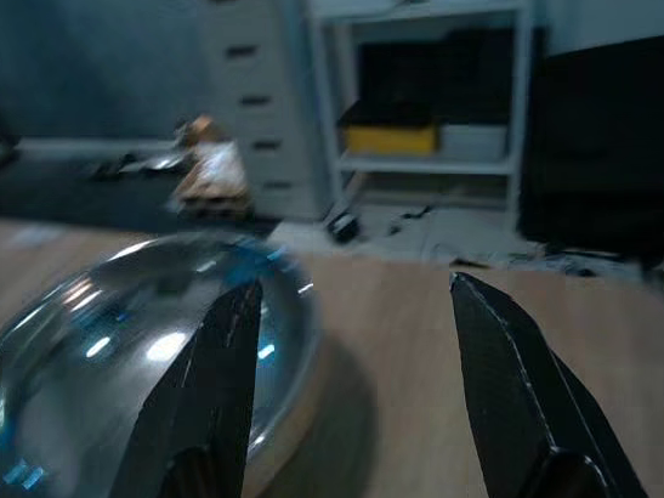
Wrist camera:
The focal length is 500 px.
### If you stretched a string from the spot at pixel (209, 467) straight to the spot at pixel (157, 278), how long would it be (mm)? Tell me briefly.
272 millimeters or so.

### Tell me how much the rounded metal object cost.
The photo can't show what it cost, so I can't tell.

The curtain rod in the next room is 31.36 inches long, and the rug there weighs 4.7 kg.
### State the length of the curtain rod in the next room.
The curtain rod is 31.36 inches long.

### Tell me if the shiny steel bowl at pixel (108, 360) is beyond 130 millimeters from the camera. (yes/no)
yes

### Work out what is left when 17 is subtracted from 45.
Subtracting 17 from 45 leaves 28.

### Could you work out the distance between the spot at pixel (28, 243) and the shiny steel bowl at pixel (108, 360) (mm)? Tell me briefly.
About 318 millimeters, straight-line.

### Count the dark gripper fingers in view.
Two gripper fingers

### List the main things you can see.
Metal bowl, gripper fingers, wooden table, drawer cabinet, shelf, yellow box

